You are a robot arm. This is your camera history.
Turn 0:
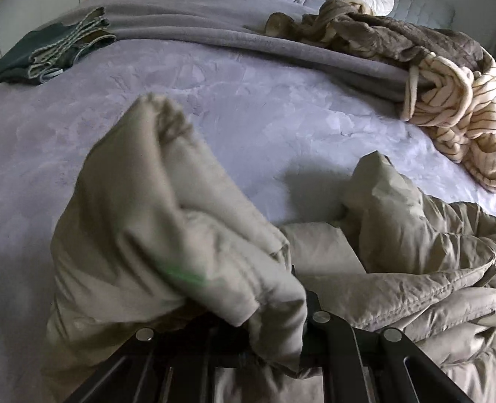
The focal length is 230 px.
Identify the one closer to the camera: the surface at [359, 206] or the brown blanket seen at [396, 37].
The surface at [359, 206].
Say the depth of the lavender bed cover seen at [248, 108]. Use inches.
9.8 inches.
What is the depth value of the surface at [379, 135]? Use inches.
11.3 inches.
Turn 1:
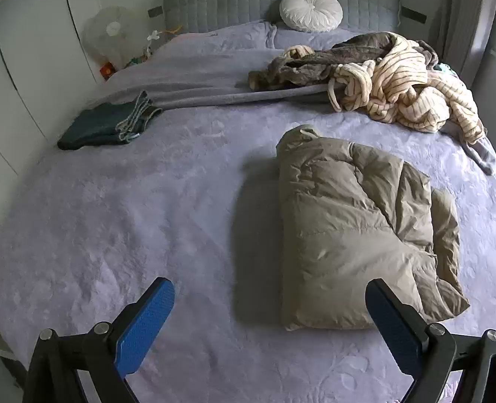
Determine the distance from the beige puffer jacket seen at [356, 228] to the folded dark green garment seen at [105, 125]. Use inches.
31.3 inches.
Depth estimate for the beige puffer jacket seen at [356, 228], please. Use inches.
11.2 inches.
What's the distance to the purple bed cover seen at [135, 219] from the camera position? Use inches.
17.9 inches.
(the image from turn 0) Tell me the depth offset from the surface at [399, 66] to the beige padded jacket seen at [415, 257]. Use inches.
-5.6 inches.
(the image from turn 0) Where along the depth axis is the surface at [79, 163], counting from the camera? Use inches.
6.8 inches.
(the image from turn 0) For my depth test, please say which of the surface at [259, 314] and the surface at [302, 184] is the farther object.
The surface at [302, 184].
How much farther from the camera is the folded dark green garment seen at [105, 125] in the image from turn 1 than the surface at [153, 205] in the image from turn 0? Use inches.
23.0 inches.
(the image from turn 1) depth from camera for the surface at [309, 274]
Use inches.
10.7 inches.
